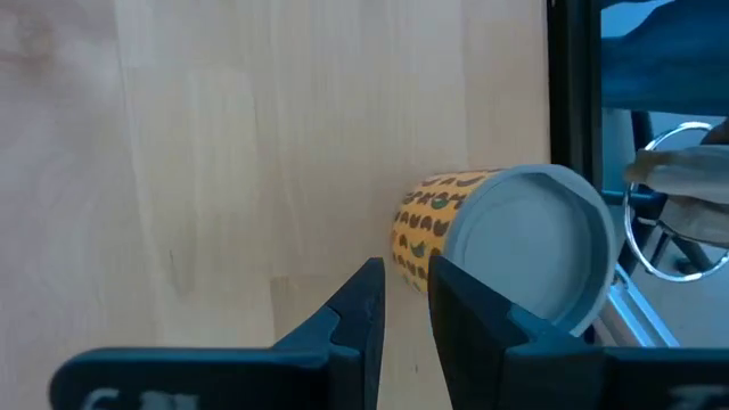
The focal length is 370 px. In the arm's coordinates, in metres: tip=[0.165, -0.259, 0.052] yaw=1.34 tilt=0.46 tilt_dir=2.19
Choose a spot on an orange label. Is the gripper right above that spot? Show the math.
Orange label: at (429, 219)
Going straight down, the gripper lands at: (348, 249)
Offset right in the picture ≈ 0.019 m
Offset up in the picture ≈ 0.016 m
Picture right, in the arm's axes = (cos(yaw), sin(yaw)) = (cos(1.34), sin(1.34)) = (0.229, 0.973)
Picture up, in the arm's axes = (-sin(yaw), cos(yaw)) = (-0.973, 0.229)
Move = offset right × picture right + offset up × picture up = 0.019 × (0.229, 0.973) + 0.016 × (-0.973, 0.229) = (-0.011, 0.022) m
New position = tip + move = (0.165, -0.259) + (-0.011, 0.022) = (0.154, -0.237) m
Length of the move = √((-0.011)² + 0.022²) = 0.025 m
Lined up (within 0.02 m)? 0.025 ≥ 0.02, so no
